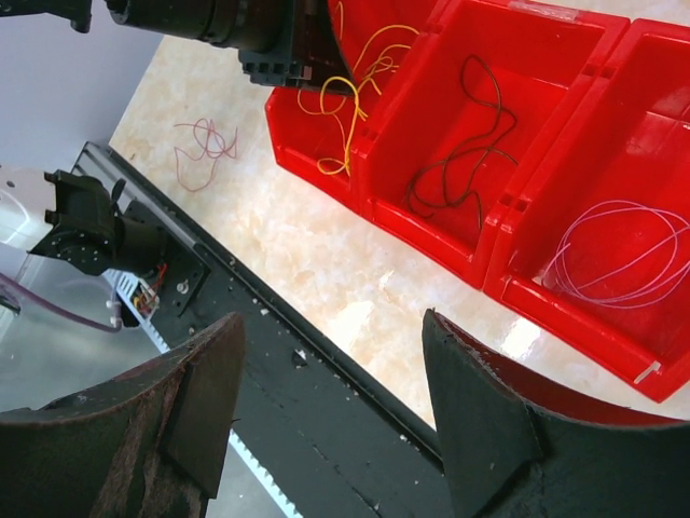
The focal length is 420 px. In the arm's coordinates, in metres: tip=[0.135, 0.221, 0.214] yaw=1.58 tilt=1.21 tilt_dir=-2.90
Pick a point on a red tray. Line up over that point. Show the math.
Red tray: at (623, 146)
Spot straight below the gripper: (474, 352)
Offset right in the image: about 0.117 m
Offset up in the image: about 0.139 m
Image right, in the arm's axes = (cos(yaw), sin(yaw)) = (cos(1.58), sin(1.58)) = (-0.009, 1.000)
Image up, in the arm's axes = (-sin(yaw), cos(yaw)) = (-1.000, -0.009)
Move = offset right * image right + offset up * image up = 0.117 * (-0.009, 1.000) + 0.139 * (-1.000, -0.009) = (-0.140, 0.116) m
New position = tip + move = (0.135, 0.221) + (-0.140, 0.116) = (-0.005, 0.337) m
Distance to move = sqrt((-0.140)^2 + 0.116^2) = 0.182 m
Already lined up (within 0.02 m)? 0.182 >= 0.02, so no
